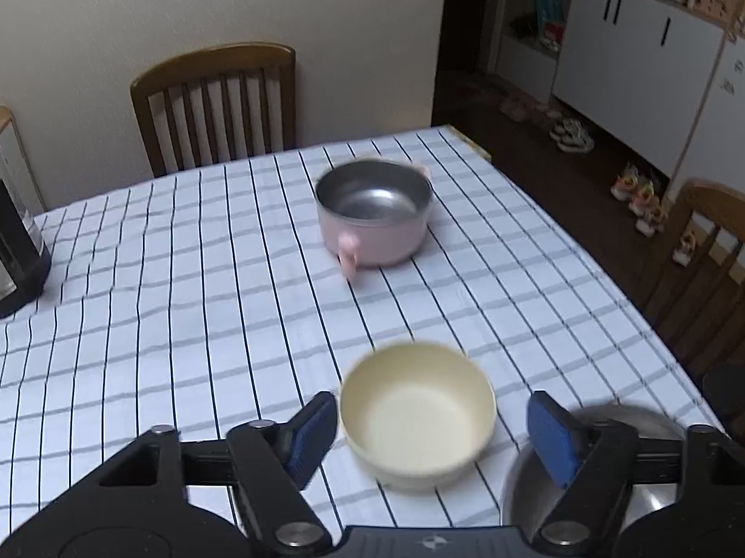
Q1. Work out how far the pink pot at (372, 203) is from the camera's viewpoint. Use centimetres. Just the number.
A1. 51.1

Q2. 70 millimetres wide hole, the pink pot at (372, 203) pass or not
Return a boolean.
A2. False

